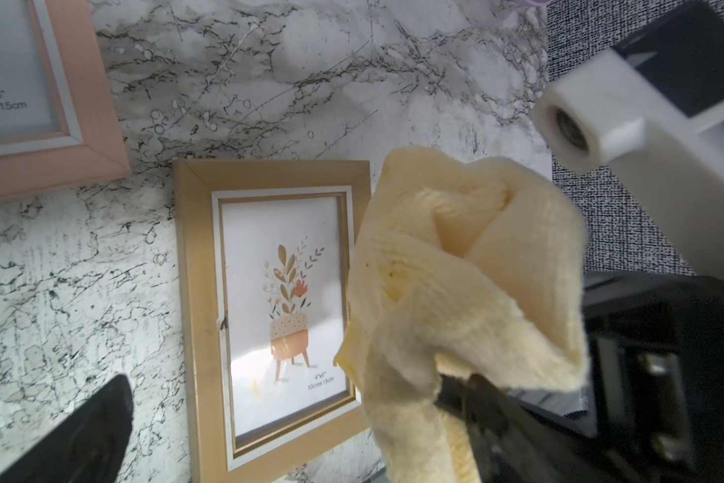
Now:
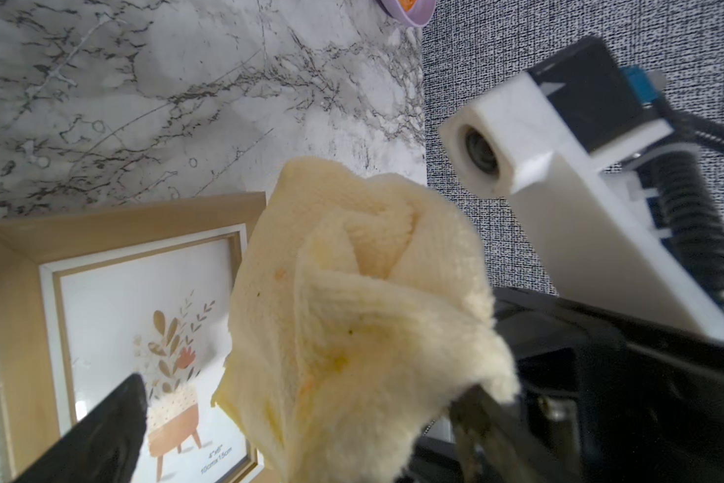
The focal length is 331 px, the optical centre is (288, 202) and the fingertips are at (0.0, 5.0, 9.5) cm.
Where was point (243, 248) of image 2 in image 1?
[349, 210]
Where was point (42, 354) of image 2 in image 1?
[210, 257]
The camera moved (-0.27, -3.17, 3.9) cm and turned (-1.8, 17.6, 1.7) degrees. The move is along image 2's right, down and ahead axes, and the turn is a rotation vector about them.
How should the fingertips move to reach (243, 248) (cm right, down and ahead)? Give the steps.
In image 1: (349, 210)
Lens distortion: small
Corrected for the turn = (349, 210) rotated by (1.8, -17.6, -1.7) degrees = (246, 199)
Shift in y = 199 − 248 = -49 px
Pixels from centre = 199 − 202 = -3 px
Depth = (focal length × move down − pixels from centre × move ahead) ÷ shift = (331 × (-3.17) − (-3) × 3.9) ÷ (-49) = (-1049.27 − (-11.7)) ÷ (-49) = -1037.57 ÷ (-49) = 21.2 cm
Right of the camera = (x − centre x) × depth ÷ focal length = (243 − 288) × 21.2 ÷ 331 = -2.9 cm
Down from the camera = (y − centre y) × depth ÷ focal length = (248 − 202) × 21.2 ÷ 331 = 2.9 cm
From the fingertips = (right, down, depth) − fingertips = (-2.9, 2.9, 21.2) − (0.0, 5.0, 9.5) = (-2.9, -2.1, 11.7) cm
Between the fingers? no
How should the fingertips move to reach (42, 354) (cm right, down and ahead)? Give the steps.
In image 1: (210, 257)
Lens distortion: small
Corrected for the turn = (210, 257) rotated by (1.8, -17.6, -1.7) degrees = (93, 257)
Shift in y = 257 − 354 = -97 px
Pixels from centre = 257 − 202 = 55 px
Depth = (focal length × move down − pixels from centre × move ahead) ÷ shift = (331 × (-3.17) − 55 × 3.9) ÷ (-97) = (-1049.27 − 214.5) ÷ (-97) = -1263.77 ÷ (-97) = 13.0 cm
Right of the camera ≈ -9.7 cm
Down from the camera ≈ 5.6 cm
From the fingertips = (right, down, depth) − fingertips = (-9.7, 5.6, 13.0) − (0.0, 5.0, 9.5) = (-9.7, 0.6, 3.5) cm
Between the fingers? no
